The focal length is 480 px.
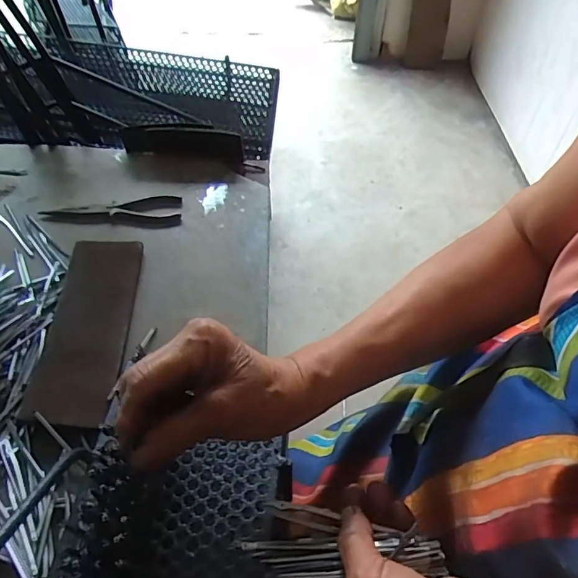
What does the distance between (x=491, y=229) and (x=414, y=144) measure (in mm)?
1422

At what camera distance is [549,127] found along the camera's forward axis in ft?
4.879

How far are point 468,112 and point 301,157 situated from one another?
70.8 centimetres

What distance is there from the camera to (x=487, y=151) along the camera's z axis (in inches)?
64.91

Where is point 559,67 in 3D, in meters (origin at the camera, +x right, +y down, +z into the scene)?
(0.803, -0.656, 1.421)

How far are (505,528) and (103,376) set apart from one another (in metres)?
0.394

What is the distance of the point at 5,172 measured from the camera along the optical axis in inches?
28.11

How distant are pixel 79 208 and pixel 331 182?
1014mm

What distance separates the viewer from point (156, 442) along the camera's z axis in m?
0.271

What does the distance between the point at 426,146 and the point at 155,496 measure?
5.153 feet

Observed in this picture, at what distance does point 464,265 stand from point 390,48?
2.018 metres

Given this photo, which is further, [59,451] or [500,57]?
[500,57]

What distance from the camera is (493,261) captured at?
1.072ft

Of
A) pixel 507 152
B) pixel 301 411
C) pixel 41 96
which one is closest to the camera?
pixel 301 411

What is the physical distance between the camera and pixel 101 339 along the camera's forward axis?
1.722 feet

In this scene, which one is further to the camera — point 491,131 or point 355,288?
point 491,131

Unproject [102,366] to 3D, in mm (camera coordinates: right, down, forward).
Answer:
(-197, 82, 502)

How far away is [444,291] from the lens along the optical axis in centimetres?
32.8

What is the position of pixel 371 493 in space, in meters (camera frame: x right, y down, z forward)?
(0.055, 0.135, 0.315)

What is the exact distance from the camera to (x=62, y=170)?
2.346ft

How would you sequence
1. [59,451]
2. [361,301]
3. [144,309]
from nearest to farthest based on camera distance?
[59,451]
[144,309]
[361,301]

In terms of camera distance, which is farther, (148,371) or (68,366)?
(68,366)

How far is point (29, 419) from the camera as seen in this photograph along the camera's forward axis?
0.448m
